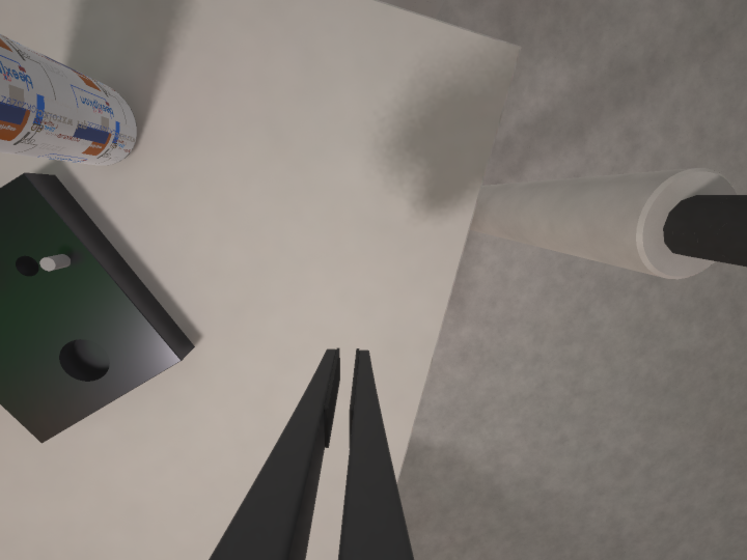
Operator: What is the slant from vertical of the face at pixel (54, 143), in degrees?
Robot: around 0°
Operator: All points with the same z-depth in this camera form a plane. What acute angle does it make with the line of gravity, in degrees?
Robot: around 75°
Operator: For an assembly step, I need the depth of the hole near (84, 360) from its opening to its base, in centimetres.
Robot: around 1.3 cm
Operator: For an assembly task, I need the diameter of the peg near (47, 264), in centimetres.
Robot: around 0.9 cm
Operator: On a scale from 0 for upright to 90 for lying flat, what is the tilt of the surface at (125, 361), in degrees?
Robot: around 90°
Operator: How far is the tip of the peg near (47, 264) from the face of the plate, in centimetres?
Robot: around 1.3 cm
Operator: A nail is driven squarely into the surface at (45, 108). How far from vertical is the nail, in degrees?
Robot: around 90°
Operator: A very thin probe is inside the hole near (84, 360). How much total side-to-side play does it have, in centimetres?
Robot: around 3.3 cm
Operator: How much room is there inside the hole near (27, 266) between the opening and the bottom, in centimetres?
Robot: around 1.1 cm
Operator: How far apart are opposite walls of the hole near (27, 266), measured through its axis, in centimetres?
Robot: around 1.4 cm
